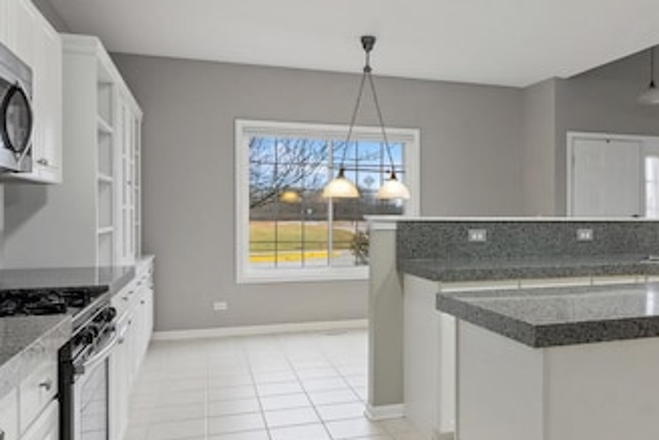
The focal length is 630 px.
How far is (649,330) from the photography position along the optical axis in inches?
58.1

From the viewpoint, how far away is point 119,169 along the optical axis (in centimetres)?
446

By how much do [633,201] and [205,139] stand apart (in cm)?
458

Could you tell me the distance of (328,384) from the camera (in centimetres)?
447

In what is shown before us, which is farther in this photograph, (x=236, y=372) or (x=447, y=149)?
(x=447, y=149)

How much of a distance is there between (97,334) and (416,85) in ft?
17.4

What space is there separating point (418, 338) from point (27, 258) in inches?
82.0

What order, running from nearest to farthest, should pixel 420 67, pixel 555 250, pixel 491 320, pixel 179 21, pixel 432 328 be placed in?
pixel 491 320, pixel 432 328, pixel 555 250, pixel 179 21, pixel 420 67

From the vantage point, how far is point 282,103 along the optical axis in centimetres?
659

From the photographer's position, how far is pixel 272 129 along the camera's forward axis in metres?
6.61

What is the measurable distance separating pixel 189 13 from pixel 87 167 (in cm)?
193

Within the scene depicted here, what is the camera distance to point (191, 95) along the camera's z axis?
6.43 m

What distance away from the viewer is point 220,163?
21.2 feet

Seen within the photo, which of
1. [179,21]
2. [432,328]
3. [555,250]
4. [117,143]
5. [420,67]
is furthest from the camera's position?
[420,67]

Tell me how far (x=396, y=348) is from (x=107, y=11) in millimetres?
3380

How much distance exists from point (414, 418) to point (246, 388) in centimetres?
146

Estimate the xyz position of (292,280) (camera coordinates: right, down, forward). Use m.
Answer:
(-0.34, 0.62, 6.57)

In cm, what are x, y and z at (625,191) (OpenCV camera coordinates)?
(328, -32, 650)

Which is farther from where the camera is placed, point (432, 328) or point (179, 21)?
point (179, 21)

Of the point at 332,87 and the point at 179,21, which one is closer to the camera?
the point at 179,21

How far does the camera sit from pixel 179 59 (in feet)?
21.0

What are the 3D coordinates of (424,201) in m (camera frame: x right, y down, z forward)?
(1.07, -0.20, 6.85)

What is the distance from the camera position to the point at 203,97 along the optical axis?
6.46 metres
